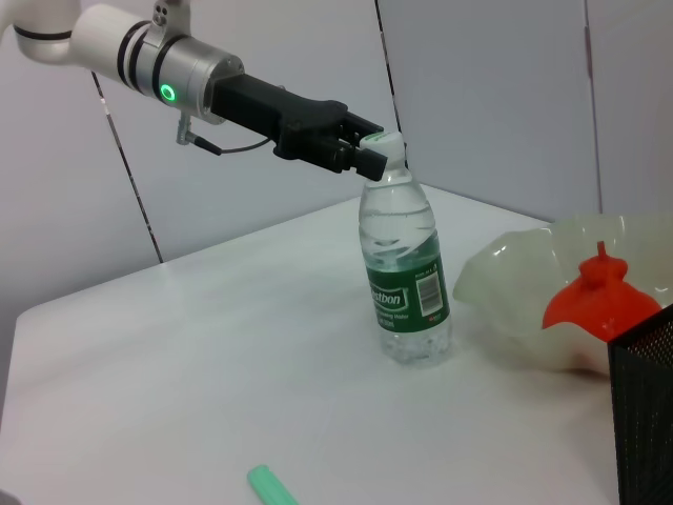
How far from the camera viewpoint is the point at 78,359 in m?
0.661

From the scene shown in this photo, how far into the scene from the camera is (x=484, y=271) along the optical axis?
0.543 m

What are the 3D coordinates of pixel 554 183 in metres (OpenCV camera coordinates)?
(0.231, -0.077, 0.701)

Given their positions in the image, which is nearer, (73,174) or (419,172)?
(73,174)

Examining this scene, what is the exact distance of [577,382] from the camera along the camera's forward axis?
0.449 metres

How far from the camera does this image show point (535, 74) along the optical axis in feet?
2.180

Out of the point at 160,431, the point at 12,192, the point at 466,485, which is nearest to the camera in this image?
the point at 466,485

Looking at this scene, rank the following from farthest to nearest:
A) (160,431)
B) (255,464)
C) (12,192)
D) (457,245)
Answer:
(12,192) → (457,245) → (160,431) → (255,464)

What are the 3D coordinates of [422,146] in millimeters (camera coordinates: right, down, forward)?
(115, -157, 934)

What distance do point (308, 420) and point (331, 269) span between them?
0.281 meters

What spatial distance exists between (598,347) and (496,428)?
0.276 ft

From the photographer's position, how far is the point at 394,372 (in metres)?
0.509

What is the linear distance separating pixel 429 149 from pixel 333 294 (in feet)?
1.115

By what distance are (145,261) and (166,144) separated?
0.169 metres

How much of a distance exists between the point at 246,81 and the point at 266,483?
0.950 feet

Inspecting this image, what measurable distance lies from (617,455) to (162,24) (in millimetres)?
416

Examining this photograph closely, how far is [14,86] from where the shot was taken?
78.5 centimetres

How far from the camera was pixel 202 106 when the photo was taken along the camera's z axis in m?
0.485

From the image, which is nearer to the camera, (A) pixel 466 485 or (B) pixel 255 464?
(A) pixel 466 485

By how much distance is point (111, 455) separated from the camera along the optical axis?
490mm

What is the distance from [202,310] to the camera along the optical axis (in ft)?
2.329

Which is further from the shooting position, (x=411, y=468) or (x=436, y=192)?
(x=436, y=192)

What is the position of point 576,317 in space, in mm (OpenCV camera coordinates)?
(160, 43, 441)
